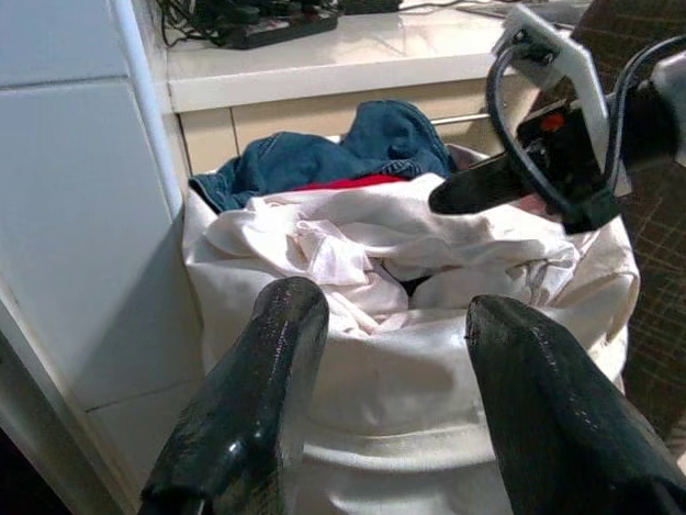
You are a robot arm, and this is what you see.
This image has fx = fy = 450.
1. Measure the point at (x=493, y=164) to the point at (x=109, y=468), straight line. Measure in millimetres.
That's roughly 472 mm.
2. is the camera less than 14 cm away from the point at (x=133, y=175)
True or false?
False.
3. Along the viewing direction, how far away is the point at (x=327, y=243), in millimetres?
Close to 282 mm.
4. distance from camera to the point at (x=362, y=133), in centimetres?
About 49.7 cm.
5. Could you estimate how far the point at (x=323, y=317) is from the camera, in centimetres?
The depth is 9.7 cm.
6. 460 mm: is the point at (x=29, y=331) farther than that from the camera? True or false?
False.
